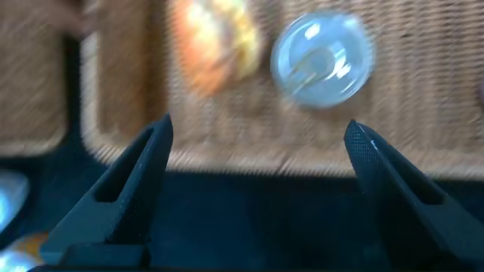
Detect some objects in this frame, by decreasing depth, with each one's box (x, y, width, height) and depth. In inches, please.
- woven wicker tray: [0, 0, 67, 156], 8.4 in
- woven wicker tray: [83, 0, 401, 179], 8.0 in
- light blue shiny object: [271, 11, 104, 97], 6.7 in
- orange and yellow food: [172, 0, 91, 96], 5.8 in

